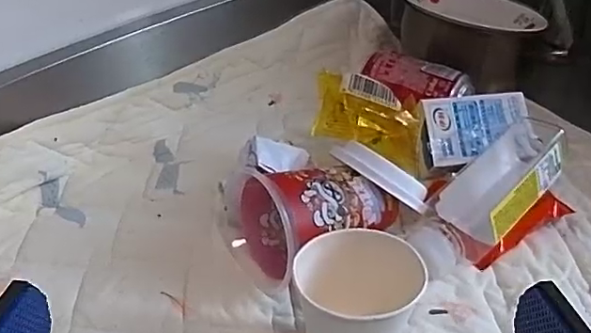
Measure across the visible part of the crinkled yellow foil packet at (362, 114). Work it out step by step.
Physical size: about 9.6 cm
Opposite edges: (318, 96), (421, 138)
Apparent size = sqrt((421 - 318)^2 + (138 - 96)^2) = 111 px
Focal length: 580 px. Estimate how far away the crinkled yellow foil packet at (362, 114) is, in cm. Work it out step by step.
Depth = focal length * physical size / apparent size = 580 * 9.6 / 111 = 50.2 cm
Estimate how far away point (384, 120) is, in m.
0.475
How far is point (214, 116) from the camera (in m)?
0.617
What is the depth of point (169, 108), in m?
0.589
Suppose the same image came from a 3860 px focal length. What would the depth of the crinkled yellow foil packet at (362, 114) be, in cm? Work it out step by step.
Depth = focal length * physical size / apparent size = 3860 * 9.6 / 111 = 333.8 cm
